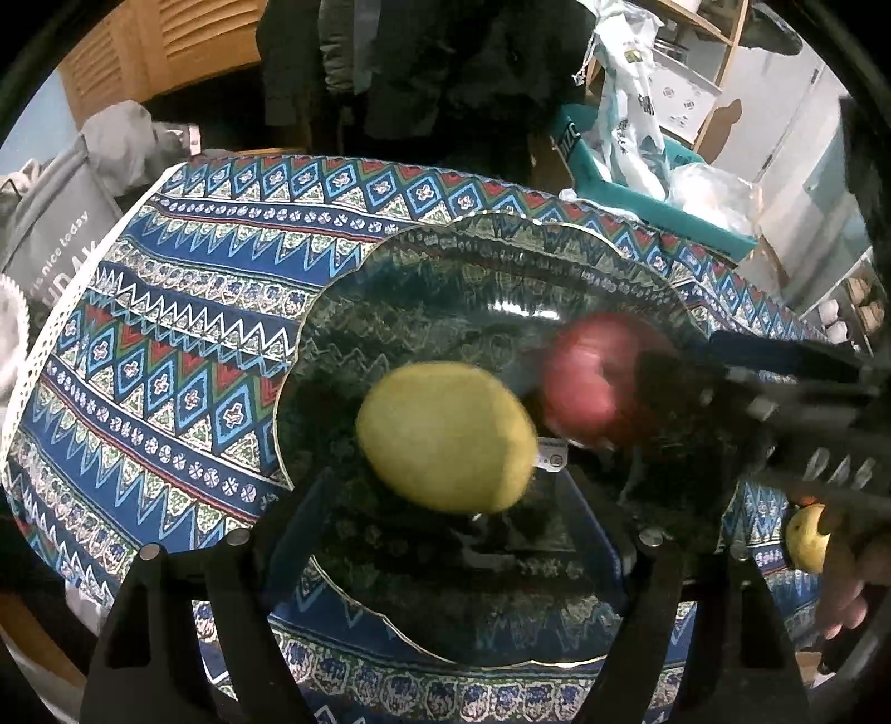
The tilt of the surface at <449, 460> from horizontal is 27 deg.
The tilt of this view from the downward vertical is 26 deg.
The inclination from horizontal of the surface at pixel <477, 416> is 5 deg.
